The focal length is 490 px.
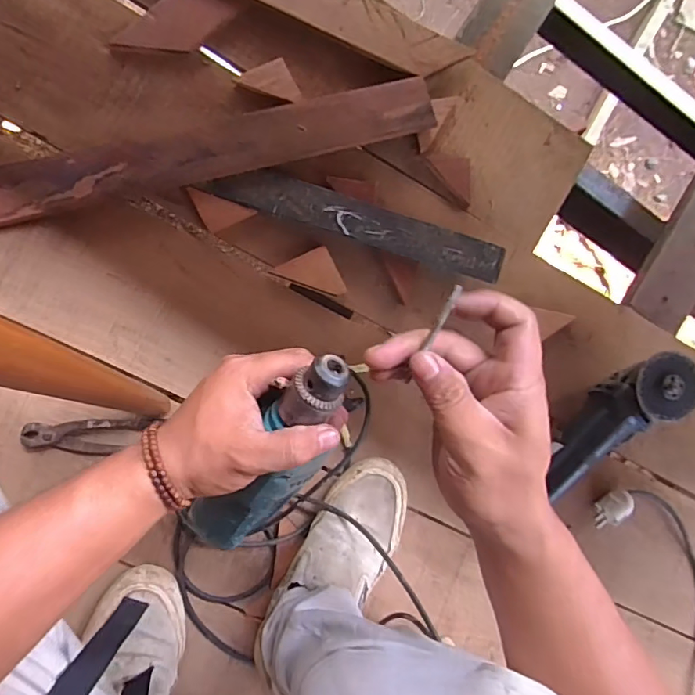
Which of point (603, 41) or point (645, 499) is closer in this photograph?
point (645, 499)

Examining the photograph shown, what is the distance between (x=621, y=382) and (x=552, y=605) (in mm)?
424

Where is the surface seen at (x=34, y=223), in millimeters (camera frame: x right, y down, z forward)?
(-358, -142, 565)

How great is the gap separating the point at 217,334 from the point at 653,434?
62.6 cm

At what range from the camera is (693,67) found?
1514 mm

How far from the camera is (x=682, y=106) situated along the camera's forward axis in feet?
2.548

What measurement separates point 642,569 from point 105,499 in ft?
2.382

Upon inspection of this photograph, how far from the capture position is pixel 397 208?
0.628m

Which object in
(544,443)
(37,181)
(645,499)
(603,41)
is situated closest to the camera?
(544,443)

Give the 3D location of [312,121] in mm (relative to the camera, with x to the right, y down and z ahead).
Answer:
(-43, -276, 602)

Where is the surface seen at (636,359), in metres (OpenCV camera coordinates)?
(0.389, 0.016, 0.664)

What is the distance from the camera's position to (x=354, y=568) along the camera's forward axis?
22.32 inches

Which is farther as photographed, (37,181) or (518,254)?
(518,254)

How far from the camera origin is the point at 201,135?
588mm

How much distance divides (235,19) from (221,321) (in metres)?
0.366

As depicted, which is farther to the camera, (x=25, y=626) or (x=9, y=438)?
(x=9, y=438)

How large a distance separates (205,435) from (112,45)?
0.536 meters

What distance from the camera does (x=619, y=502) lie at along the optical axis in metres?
0.653

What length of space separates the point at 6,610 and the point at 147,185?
459 mm

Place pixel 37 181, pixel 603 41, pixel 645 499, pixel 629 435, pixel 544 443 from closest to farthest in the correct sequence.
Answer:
pixel 544 443 < pixel 37 181 < pixel 629 435 < pixel 645 499 < pixel 603 41

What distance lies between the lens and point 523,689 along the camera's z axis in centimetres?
25.3

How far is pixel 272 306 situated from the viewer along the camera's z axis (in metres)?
0.623

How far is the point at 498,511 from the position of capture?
265 mm
